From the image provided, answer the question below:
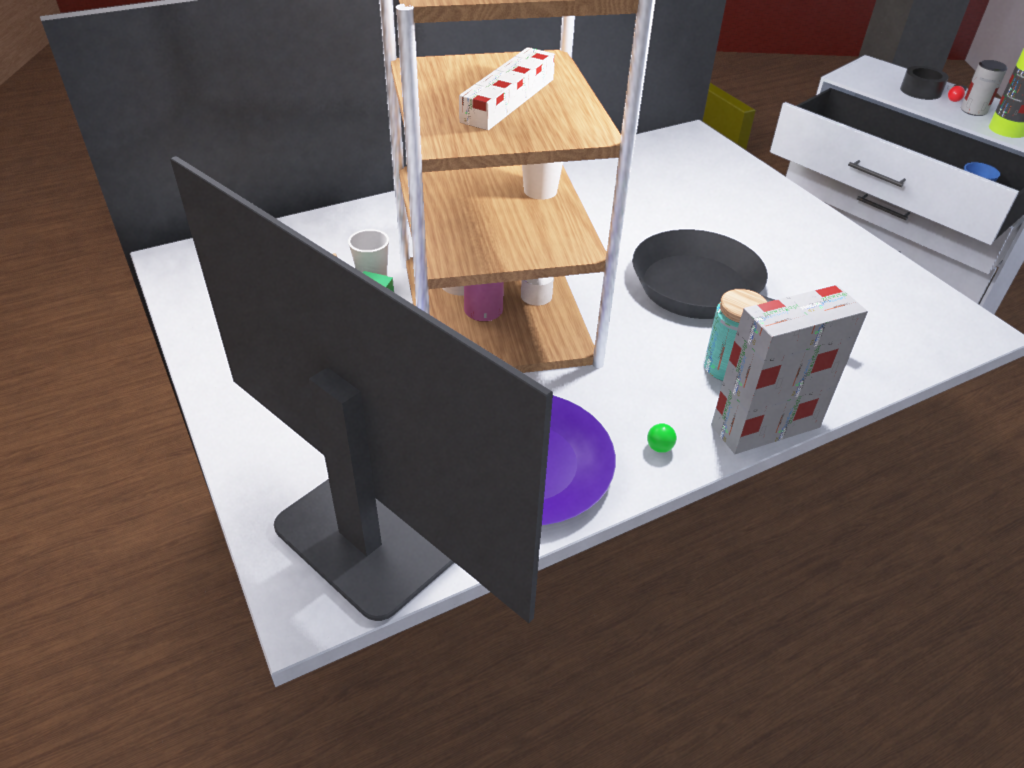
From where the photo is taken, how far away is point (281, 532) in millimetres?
1047

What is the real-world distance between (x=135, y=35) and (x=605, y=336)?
0.884 m

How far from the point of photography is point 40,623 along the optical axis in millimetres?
1806

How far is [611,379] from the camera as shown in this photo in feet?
4.235

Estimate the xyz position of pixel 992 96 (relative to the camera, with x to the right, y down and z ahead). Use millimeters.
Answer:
(1212, -725, 2053)

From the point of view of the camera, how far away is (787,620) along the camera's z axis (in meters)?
1.863

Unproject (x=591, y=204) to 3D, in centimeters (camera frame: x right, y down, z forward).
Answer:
(16.4, -37.0, 167.8)

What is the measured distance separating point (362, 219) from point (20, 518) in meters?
1.199

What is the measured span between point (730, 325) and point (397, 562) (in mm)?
598

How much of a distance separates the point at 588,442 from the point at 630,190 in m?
0.753

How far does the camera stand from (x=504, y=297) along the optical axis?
141.1 centimetres

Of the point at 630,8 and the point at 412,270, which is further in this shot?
the point at 412,270

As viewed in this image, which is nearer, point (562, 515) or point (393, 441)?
point (393, 441)

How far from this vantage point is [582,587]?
1.912m

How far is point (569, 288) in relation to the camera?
143.5 cm

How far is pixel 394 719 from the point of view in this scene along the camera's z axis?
1671mm

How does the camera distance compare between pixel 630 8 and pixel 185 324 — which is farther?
pixel 185 324

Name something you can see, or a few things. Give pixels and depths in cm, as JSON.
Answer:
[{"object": "box", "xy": [505, 88], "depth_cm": 108.2}, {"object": "cylinder", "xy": [537, 291], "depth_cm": 137.5}]
